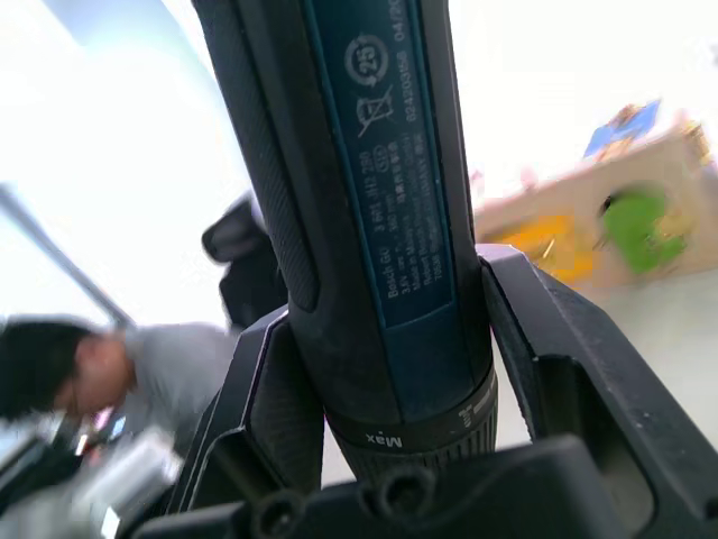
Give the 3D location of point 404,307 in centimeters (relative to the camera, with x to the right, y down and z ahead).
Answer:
(0.7, 0.6, 6.7)

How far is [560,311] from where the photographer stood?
0.208 ft

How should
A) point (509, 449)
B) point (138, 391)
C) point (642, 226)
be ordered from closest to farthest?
point (509, 449)
point (642, 226)
point (138, 391)

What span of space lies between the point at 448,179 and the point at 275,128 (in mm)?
25

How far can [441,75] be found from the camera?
59mm

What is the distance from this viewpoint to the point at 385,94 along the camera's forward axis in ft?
0.187

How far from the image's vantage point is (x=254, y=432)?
61 millimetres

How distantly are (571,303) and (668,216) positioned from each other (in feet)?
1.173

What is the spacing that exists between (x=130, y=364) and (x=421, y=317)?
99.3 cm

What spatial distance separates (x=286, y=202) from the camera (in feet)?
0.201

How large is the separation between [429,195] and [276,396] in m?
0.039

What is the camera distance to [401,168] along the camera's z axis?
0.060 m

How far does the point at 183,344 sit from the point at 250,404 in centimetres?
92.6

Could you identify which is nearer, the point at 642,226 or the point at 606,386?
the point at 606,386

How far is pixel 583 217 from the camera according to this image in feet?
1.292

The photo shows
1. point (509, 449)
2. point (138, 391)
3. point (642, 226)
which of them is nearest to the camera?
point (509, 449)

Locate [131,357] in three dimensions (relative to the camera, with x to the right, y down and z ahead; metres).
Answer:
(-0.468, 0.191, 0.919)

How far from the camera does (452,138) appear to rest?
0.204ft

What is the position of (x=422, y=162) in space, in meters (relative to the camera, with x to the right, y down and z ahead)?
(0.009, -0.014, 0.061)

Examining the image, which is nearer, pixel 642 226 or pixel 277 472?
pixel 277 472

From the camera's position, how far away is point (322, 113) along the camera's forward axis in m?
0.056
